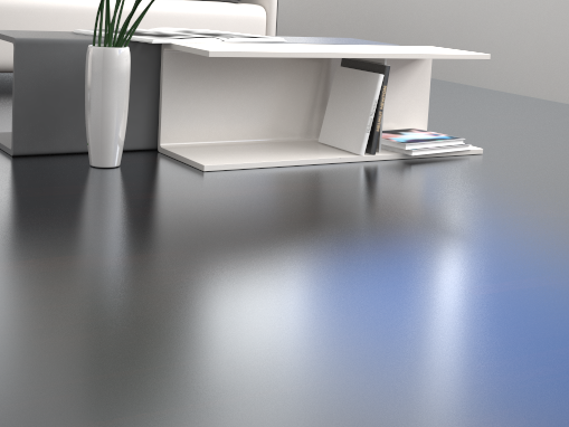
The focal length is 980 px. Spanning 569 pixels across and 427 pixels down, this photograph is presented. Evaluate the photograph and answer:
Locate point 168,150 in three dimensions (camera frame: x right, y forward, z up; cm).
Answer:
(-32, 276, 18)

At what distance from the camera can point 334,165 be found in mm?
2747

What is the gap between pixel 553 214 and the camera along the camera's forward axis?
2.29 m

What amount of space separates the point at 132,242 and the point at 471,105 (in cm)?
272

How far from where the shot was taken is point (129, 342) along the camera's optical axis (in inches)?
55.1

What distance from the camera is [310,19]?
6.66 metres

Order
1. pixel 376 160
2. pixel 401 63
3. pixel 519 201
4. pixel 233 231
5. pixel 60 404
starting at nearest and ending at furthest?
1. pixel 60 404
2. pixel 233 231
3. pixel 519 201
4. pixel 376 160
5. pixel 401 63

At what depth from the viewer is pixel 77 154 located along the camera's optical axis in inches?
107

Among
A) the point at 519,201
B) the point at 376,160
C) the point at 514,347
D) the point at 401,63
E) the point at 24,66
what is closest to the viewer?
the point at 514,347

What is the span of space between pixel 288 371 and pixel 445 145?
5.80 feet

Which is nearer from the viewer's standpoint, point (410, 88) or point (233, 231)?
point (233, 231)

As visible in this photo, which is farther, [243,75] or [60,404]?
[243,75]

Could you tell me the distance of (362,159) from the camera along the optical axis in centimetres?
283

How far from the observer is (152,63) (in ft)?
9.10

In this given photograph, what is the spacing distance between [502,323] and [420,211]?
28.9 inches

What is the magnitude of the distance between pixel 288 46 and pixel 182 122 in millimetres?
377

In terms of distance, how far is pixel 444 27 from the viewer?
17.6 feet

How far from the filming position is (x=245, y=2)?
190 inches

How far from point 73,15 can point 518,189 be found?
7.66 ft

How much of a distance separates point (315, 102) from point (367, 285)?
142 cm

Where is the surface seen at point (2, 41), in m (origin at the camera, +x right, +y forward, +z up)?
(-1.15, 4.04, 0.70)

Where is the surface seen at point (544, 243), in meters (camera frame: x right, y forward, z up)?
(0.54, 2.03, -0.06)

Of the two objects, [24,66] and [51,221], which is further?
[24,66]
